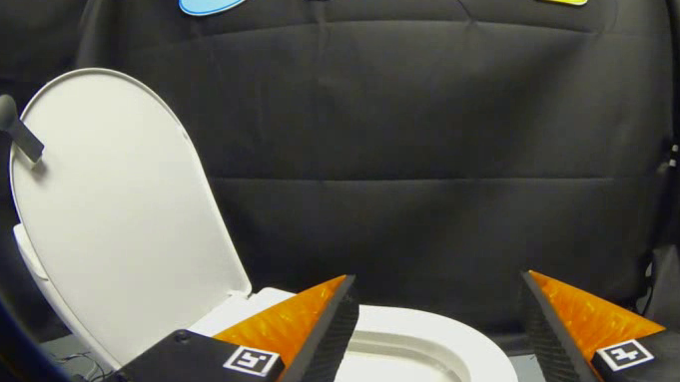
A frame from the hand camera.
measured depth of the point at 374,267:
0.771 metres.
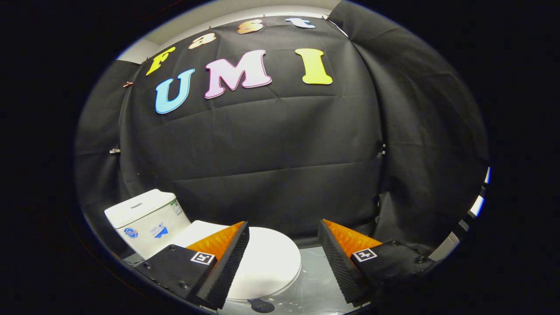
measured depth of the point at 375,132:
0.686 metres.
